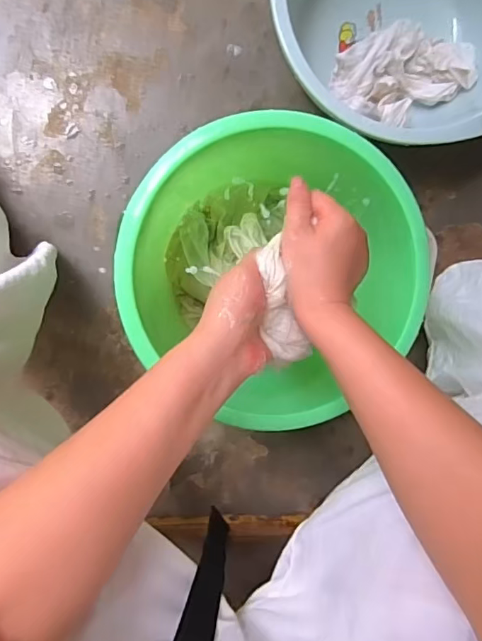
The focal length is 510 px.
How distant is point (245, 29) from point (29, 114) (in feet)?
1.102

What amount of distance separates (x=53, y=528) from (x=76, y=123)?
598 mm

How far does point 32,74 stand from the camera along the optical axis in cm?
70.6

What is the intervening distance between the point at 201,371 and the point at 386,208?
0.876ft

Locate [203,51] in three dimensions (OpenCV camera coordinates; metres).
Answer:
(-0.055, -0.396, 0.720)

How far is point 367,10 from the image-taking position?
0.723 m

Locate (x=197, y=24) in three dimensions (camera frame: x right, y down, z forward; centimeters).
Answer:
(-6.4, -43.2, 71.3)

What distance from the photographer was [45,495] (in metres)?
0.311

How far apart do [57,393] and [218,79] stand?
52.5 centimetres

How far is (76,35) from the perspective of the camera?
703 mm

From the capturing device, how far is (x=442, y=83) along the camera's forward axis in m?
0.705

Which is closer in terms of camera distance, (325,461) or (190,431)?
(190,431)

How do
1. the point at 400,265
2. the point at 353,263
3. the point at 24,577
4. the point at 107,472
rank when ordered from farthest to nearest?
the point at 400,265 → the point at 353,263 → the point at 107,472 → the point at 24,577

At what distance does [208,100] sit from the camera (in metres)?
0.735

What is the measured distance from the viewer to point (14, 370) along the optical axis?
50.4cm

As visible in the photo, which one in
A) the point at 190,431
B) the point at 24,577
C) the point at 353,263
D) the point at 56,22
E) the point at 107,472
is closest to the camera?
the point at 24,577

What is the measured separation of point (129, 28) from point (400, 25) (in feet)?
1.248

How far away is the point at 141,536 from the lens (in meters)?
0.433

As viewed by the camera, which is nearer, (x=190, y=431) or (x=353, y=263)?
(x=190, y=431)

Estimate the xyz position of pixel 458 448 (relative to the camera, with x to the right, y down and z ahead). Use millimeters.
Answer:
(141, 82, 329)

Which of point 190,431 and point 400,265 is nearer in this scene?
point 190,431

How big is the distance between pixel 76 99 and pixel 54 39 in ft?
0.278

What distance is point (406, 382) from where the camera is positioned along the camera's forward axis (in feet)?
1.172
